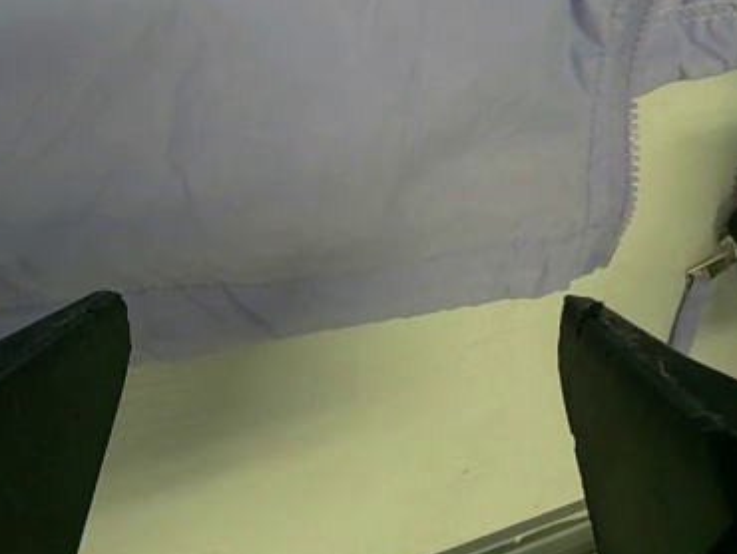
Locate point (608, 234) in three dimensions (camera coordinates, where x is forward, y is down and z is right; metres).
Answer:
(0.275, -0.015, 0.084)

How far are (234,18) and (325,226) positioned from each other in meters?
0.064

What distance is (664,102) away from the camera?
26.4cm

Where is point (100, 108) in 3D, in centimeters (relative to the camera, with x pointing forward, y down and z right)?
(18.6, -4.1, -6.5)

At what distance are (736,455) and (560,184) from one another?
183mm

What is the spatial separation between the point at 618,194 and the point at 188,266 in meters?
0.148

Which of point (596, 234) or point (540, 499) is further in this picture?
point (540, 499)

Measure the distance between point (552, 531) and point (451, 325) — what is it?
0.414 ft

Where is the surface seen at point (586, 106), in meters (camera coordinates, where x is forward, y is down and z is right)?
(0.244, -0.054, 0.069)

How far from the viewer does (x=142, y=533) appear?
0.247m

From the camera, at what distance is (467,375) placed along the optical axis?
0.910 feet

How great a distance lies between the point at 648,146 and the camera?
269 millimetres

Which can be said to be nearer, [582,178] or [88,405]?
[88,405]

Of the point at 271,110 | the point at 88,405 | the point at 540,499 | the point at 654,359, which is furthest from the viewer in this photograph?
the point at 540,499

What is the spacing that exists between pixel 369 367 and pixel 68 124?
122mm

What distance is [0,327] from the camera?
19.9 centimetres

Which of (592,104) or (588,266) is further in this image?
(588,266)

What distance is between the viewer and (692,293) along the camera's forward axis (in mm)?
310

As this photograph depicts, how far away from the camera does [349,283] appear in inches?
9.35

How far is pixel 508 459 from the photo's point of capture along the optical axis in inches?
12.01

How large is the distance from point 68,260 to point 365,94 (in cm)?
8.9

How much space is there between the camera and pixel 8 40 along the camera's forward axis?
0.172 metres

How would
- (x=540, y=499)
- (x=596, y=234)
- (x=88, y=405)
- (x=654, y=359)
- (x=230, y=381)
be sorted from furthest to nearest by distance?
(x=540, y=499) > (x=596, y=234) > (x=230, y=381) > (x=88, y=405) > (x=654, y=359)
